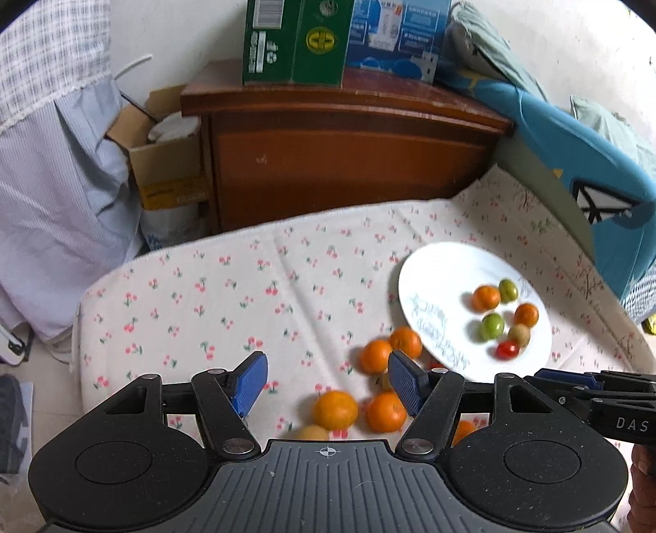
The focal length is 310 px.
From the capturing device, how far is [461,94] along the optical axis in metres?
0.464

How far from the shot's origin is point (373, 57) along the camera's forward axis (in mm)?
474

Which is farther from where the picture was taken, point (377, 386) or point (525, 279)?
point (525, 279)

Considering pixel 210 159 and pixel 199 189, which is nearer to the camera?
pixel 210 159

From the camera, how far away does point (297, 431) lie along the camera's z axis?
0.689ft

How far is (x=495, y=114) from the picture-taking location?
0.384 metres

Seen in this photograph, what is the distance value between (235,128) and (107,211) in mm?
302

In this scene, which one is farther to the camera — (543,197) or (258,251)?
(543,197)

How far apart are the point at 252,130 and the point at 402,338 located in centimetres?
28.5

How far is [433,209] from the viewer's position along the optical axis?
0.444 meters

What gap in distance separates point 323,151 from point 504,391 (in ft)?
1.200

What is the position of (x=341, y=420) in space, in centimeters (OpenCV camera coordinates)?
(0.9, 9.9, 20.5)

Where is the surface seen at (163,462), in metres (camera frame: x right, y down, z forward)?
(-0.034, 0.037, 0.049)

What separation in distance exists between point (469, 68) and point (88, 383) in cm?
77.2

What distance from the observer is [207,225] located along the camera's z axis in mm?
551

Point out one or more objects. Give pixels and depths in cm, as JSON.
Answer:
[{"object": "brown wooden cabinet", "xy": [349, 156], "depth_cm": 38.9}, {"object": "cardboard box", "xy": [167, 168], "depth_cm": 43.7}, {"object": "white plate", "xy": [447, 267], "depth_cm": 35.8}, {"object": "blue cushion", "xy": [574, 164], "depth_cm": 29.9}]

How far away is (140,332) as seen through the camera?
25.1cm

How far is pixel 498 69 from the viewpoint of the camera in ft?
1.265
